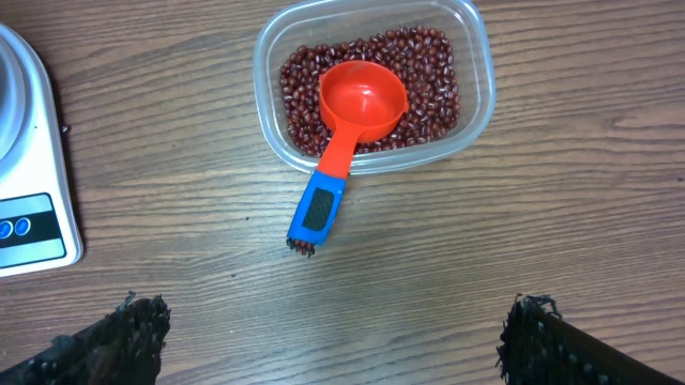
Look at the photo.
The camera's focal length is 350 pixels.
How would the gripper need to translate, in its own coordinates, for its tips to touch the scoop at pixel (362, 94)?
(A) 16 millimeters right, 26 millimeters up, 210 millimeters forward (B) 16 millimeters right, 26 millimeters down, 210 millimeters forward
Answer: (A)
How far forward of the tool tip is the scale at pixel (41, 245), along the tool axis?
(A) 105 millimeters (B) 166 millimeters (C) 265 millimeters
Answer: (B)
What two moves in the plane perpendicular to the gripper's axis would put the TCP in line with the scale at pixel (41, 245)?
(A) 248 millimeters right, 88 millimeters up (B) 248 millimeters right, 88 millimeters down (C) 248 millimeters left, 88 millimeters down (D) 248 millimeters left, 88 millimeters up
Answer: (C)
